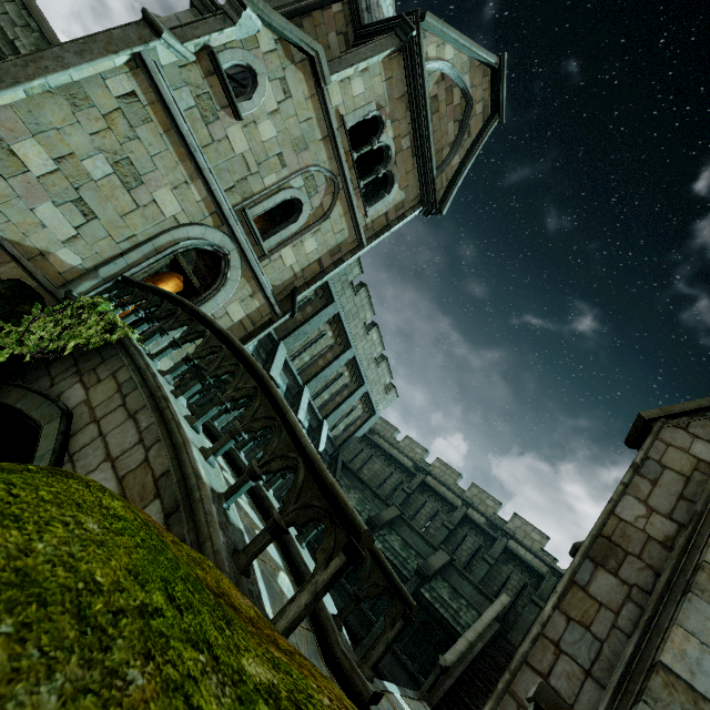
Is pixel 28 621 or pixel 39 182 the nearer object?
pixel 28 621

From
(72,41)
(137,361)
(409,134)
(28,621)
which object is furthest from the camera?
(409,134)

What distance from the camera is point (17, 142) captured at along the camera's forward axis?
697 cm

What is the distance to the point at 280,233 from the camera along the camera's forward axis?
11.7 metres

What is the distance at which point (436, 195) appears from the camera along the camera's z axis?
1529 cm

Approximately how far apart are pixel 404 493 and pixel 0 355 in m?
22.9

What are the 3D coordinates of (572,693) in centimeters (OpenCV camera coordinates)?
(245, 382, 400)

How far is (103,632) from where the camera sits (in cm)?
62

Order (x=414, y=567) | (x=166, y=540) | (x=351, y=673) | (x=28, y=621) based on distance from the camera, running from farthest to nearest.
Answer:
(x=414, y=567), (x=351, y=673), (x=166, y=540), (x=28, y=621)

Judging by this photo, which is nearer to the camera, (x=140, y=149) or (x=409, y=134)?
(x=140, y=149)

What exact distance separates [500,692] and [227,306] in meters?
10.6

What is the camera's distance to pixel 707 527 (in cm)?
443

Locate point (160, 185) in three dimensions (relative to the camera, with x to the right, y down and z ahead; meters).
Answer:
(-4.83, -4.20, 8.80)

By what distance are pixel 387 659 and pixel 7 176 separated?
2066cm

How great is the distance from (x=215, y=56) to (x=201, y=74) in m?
0.55

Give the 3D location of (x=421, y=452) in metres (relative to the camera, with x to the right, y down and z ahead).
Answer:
(4.97, 7.31, 26.72)

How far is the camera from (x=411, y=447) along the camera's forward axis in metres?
27.2

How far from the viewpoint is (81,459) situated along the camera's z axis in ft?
14.6

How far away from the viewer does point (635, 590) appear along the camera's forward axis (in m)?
4.46

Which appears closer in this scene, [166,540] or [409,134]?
[166,540]

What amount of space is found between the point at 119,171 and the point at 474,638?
1893cm

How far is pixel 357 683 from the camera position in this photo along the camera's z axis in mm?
4598

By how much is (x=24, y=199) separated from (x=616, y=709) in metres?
12.3
